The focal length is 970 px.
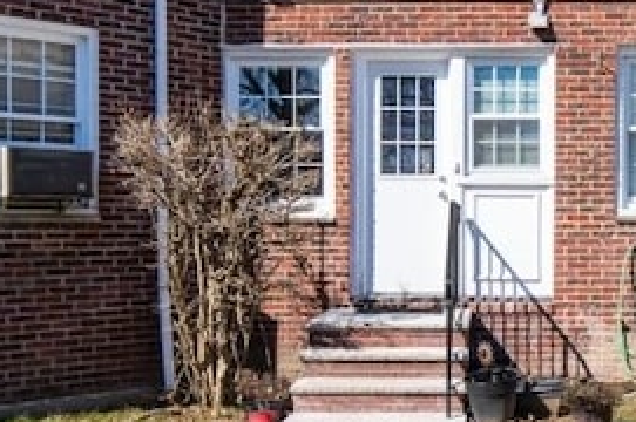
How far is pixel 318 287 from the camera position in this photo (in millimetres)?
9069

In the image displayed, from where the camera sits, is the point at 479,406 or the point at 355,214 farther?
the point at 355,214

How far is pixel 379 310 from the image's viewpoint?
878cm

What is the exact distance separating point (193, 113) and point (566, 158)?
3427 mm

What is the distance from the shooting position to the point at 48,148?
26.6 feet

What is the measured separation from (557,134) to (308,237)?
2480 mm

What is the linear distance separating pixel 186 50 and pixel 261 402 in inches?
127

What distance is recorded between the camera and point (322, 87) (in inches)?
358

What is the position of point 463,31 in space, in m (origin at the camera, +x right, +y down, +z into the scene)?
(1.34, -1.65, 8.77)

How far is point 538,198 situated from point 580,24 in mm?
1645

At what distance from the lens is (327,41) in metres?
8.98

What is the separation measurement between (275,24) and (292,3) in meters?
0.25

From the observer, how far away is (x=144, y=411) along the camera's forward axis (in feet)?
27.1

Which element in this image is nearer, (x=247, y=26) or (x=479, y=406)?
(x=479, y=406)

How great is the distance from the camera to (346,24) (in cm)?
893

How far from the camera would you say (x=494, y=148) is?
29.2ft

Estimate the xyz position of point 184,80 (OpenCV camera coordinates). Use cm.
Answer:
(-119, -119, 897)

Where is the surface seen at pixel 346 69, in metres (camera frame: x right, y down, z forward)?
(0.27, -1.32, 8.96)

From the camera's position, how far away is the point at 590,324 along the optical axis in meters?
8.69

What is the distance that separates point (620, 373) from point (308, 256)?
3.05 metres

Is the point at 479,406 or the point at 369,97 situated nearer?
the point at 479,406
